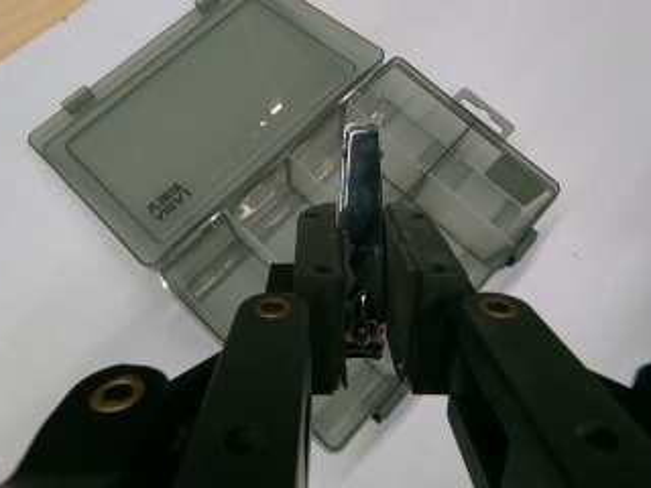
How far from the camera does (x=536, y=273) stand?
0.925 feet

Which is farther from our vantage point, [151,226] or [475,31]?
[475,31]

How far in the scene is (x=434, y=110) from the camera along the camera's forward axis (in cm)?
28.0

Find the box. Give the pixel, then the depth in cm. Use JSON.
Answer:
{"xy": [525, 216], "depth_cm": 27.1}

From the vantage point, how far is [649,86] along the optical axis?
0.325 m

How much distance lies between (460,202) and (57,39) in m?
0.296

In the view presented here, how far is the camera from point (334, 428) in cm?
22.6

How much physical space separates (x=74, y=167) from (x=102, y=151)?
0.020 m

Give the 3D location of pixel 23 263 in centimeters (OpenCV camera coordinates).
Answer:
(-18.2, 1.2, 26.8)

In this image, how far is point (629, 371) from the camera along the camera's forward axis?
10.52 inches

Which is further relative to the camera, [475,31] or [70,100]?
[475,31]

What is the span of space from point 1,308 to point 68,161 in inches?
3.76

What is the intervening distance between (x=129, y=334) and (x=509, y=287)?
23.4cm

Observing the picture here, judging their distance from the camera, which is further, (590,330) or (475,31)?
(475,31)

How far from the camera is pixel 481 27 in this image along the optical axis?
333 mm

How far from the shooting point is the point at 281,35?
0.313 m

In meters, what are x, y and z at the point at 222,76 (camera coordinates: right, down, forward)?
(-0.070, -0.115, 0.304)

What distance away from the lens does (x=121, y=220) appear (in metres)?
0.265
